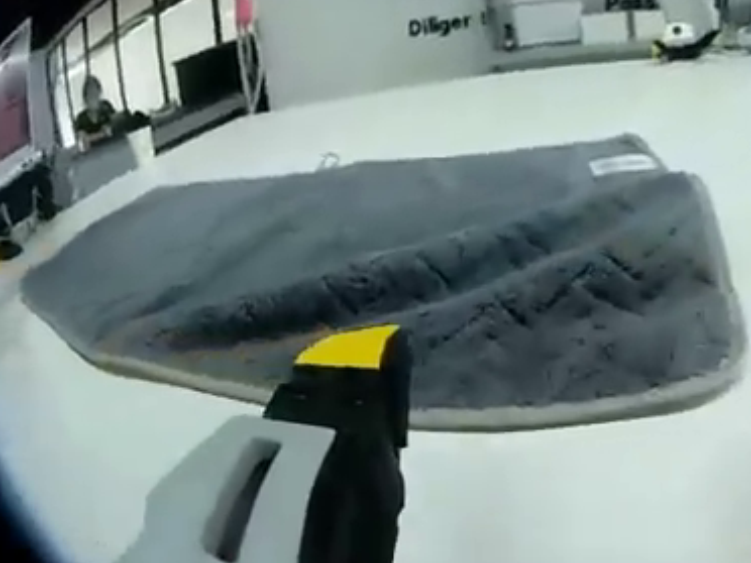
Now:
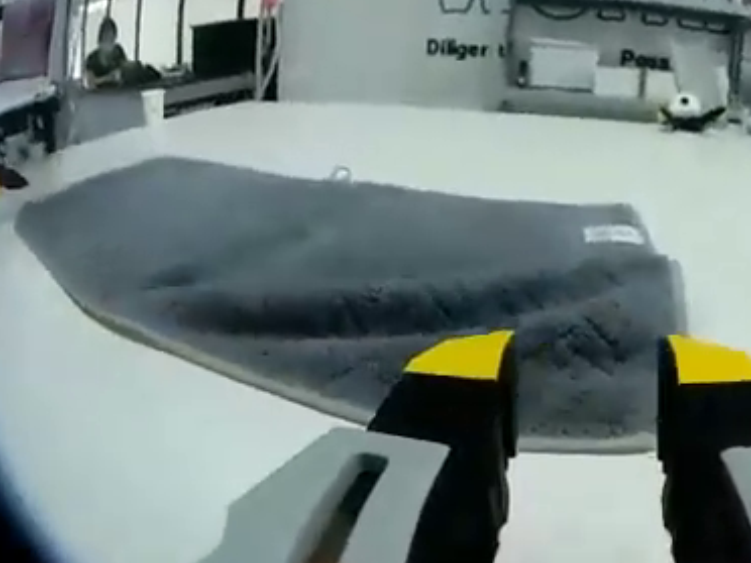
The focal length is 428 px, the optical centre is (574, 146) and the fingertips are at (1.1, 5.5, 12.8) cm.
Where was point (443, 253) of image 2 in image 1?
[439, 216]
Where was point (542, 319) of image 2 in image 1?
[552, 264]
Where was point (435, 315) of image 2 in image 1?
[432, 283]
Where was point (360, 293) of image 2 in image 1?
[347, 276]
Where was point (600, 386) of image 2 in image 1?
[630, 332]
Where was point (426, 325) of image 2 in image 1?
[422, 296]
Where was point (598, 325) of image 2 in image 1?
[619, 259]
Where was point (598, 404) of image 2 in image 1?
[631, 354]
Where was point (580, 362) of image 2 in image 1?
[602, 305]
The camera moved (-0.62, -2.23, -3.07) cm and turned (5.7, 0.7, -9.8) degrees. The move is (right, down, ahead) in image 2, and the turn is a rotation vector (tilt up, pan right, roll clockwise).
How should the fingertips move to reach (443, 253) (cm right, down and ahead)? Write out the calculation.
In image 1: (439, 216)
Lens distortion: too large to triangulate
Estimated depth ≈ 31.3 cm
Right of the camera ≈ -10.2 cm
Down from the camera ≈ 8.3 cm
Offset = (right, down, depth) - fingertips = (-10.2, 8.3, 31.3) - (1.1, 5.5, 12.8) = (-11.3, 2.8, 18.5) cm
Between the fingers? no
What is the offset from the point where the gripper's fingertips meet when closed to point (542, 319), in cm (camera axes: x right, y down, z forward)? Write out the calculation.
In image 1: (552, 264)
Lens distortion: small
With the camera's turn undone = (552, 264) rotated by (-5.7, -0.7, 9.8) degrees = (522, 305)
Parallax in x = 522 - 542 = -20 px
Pixels from centre = 522 - 574 = -52 px
Depth = (focal length · move right - pixels from centre · move ahead) / parallax = (428 · (-0.62) - (-52) · (-3.07)) / (-20) = (-265.36 - 159.64) / (-20) = -425 / (-20) = 21.2 cm
Right of the camera ≈ -1.7 cm
Down from the camera ≈ 9.2 cm
Offset = (right, down, depth) - fingertips = (-1.7, 9.2, 21.2) - (1.1, 5.5, 12.8) = (-2.8, 3.7, 8.4) cm
Between the fingers? no
